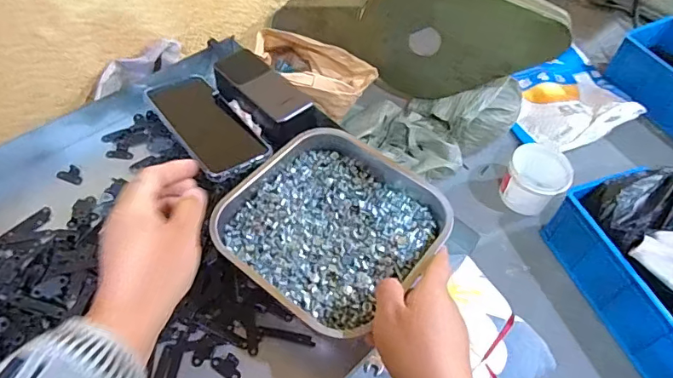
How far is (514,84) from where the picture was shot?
1540 millimetres

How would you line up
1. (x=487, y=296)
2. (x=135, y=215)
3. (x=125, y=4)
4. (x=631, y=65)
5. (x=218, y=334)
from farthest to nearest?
(x=631, y=65)
(x=125, y=4)
(x=487, y=296)
(x=218, y=334)
(x=135, y=215)

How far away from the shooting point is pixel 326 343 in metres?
0.420

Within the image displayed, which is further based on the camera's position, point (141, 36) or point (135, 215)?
point (141, 36)

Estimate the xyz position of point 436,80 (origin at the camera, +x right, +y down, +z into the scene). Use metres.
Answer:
(0.329, -0.357, 1.566)

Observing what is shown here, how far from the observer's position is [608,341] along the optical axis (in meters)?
1.271

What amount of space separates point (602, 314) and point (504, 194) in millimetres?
439

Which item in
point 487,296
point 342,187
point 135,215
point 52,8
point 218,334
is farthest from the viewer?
point 52,8

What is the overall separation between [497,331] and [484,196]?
904mm

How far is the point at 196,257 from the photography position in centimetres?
33.4

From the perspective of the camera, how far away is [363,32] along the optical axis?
1566mm

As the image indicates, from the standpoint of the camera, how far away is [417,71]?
1579 millimetres

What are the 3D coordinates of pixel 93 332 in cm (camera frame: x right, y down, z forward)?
(-14.2, 8.4, 27.9)

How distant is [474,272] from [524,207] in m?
0.813

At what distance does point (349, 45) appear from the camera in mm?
1610

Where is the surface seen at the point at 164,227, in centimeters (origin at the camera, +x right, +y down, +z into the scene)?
(-11.8, 2.7, 32.7)

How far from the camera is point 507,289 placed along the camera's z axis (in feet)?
4.591

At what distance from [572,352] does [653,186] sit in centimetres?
50.6

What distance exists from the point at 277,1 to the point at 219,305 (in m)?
1.421

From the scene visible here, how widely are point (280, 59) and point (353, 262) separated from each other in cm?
142.3

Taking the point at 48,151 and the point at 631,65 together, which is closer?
the point at 48,151

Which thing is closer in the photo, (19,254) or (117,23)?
(19,254)

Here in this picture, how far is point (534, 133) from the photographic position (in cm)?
168.5
